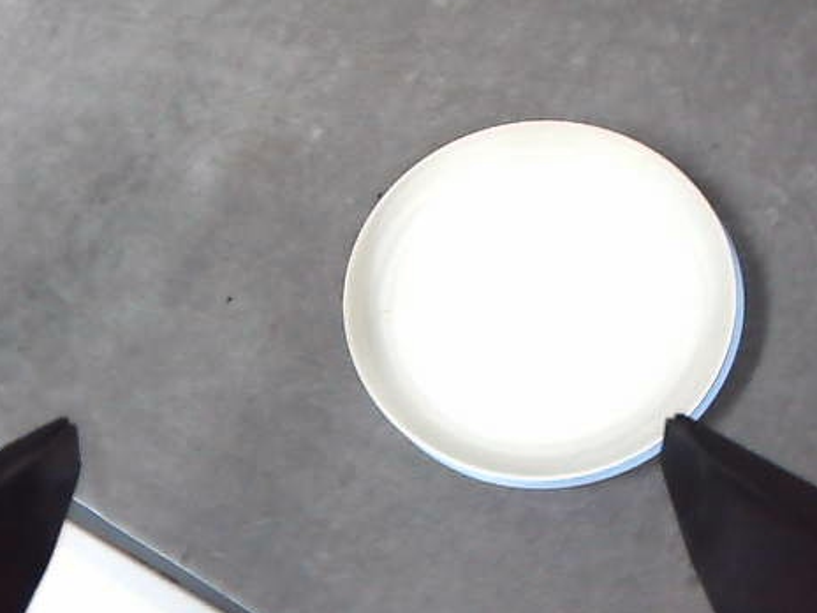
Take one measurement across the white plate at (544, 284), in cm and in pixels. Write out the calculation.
Physical size ≈ 20.2 cm
Edge pixels: (399, 428), (684, 176)
Size in pixels = sqrt((684 - 399)^2 + (428 - 176)^2) = 380 px
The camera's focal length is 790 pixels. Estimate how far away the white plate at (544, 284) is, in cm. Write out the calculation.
Depth = focal length * physical size / size in pixels = 790 * 20.2 / 380 = 42.0 cm
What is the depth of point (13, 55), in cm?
74.2
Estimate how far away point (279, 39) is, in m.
0.620
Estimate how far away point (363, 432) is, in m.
0.445
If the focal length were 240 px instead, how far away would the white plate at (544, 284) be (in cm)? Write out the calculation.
Depth = focal length * physical size / size in pixels = 240 * 20.2 / 380 = 12.8 cm
